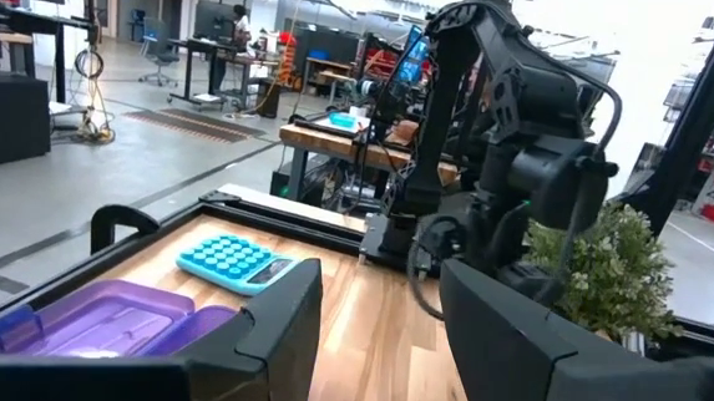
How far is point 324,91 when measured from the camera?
5.376 meters

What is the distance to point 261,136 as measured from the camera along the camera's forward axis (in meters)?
5.055

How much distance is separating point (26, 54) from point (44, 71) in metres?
0.441

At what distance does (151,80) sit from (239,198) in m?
6.036

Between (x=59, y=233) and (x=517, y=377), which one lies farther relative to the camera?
(x=59, y=233)

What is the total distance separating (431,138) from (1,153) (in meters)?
3.352

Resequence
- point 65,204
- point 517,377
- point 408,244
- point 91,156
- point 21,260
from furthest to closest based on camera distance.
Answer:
1. point 91,156
2. point 65,204
3. point 21,260
4. point 408,244
5. point 517,377

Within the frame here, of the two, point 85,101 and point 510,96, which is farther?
point 85,101

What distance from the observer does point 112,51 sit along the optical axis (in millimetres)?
5633

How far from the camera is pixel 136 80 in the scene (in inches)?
227.13

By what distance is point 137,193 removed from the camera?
9.241 ft

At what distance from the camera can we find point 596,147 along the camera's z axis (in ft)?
1.148

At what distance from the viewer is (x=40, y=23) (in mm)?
3425

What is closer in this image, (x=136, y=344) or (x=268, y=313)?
(x=268, y=313)

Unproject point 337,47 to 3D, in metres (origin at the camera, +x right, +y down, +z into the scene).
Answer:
(-0.256, -1.928, 5.137)

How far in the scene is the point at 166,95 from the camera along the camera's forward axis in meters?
5.713

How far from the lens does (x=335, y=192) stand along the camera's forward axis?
272.4cm

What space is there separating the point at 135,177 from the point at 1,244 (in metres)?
1.201

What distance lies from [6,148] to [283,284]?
12.024ft

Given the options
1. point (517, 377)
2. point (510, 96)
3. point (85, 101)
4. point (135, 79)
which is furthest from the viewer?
point (135, 79)

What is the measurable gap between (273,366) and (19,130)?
3.713m

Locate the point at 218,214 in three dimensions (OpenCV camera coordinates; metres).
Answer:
(-0.258, 0.027, 0.747)

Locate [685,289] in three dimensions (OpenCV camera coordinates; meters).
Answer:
(2.543, 0.690, 3.108)
